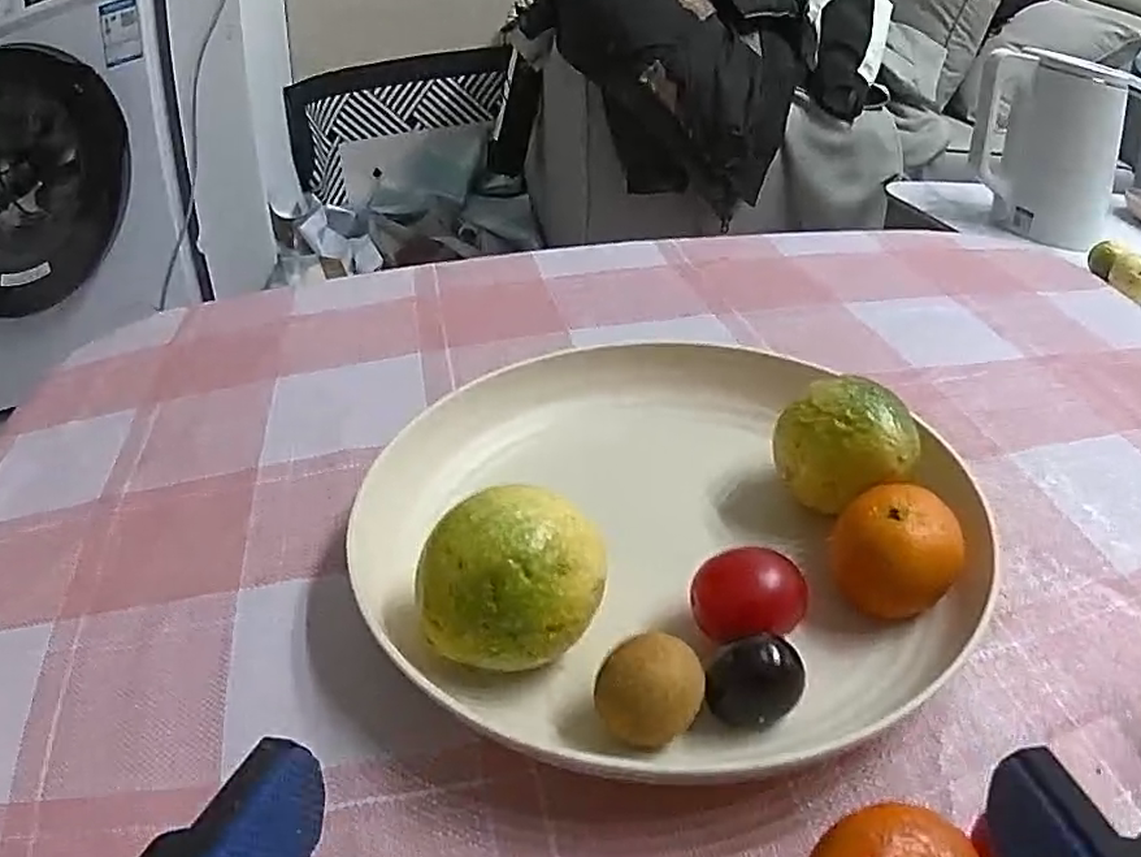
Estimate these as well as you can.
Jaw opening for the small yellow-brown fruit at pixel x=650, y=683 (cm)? 2.7 centimetres
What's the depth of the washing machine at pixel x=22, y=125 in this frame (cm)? 94.9 centimetres
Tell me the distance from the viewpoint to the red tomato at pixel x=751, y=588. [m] 0.207 metres
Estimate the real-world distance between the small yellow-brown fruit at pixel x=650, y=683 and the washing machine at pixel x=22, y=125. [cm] 153.0 centimetres
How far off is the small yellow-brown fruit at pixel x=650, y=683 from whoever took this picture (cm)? 18.3 centimetres
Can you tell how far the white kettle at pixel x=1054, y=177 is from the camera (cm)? 75.9 centimetres
